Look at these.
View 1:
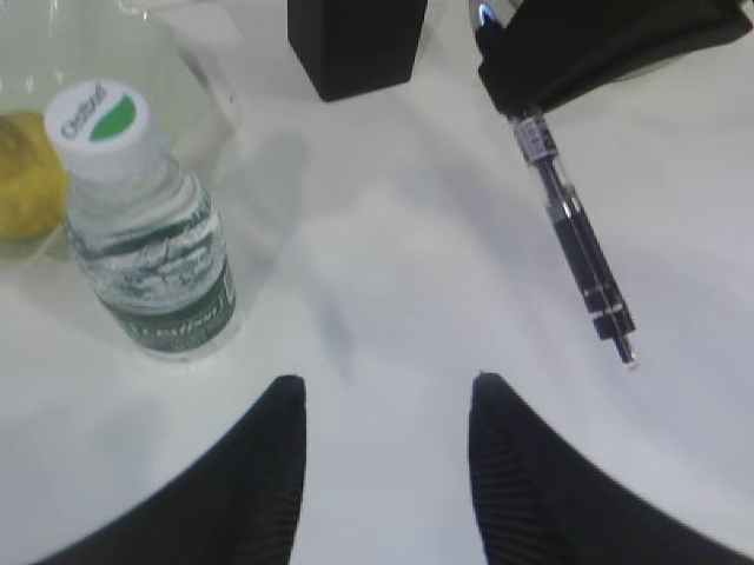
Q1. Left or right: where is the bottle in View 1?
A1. Left

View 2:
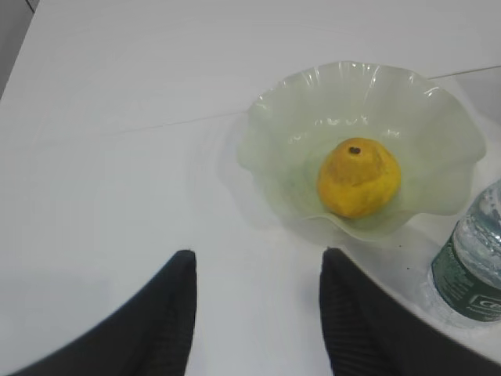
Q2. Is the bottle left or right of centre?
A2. Right

